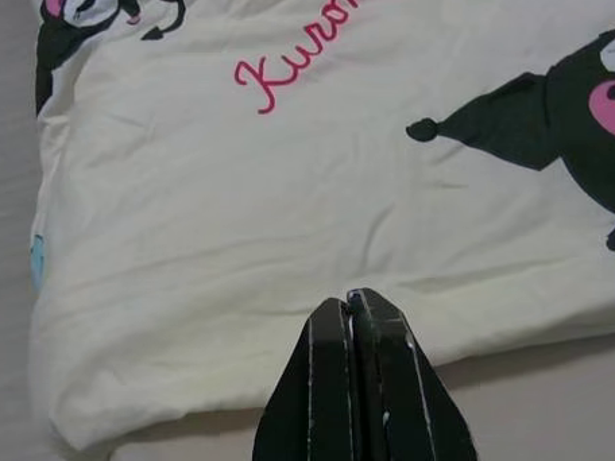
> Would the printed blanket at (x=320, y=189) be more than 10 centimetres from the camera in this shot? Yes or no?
yes
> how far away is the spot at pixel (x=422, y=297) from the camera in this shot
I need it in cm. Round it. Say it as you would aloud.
twenty-nine centimetres
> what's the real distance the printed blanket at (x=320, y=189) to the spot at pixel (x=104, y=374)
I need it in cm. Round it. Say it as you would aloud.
sixteen centimetres
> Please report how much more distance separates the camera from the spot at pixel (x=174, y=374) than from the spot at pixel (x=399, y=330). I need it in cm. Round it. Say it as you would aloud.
twenty-two centimetres
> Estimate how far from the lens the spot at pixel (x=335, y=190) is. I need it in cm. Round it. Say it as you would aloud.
thirty-three centimetres
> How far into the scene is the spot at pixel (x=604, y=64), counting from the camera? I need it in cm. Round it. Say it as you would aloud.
thirty-three centimetres
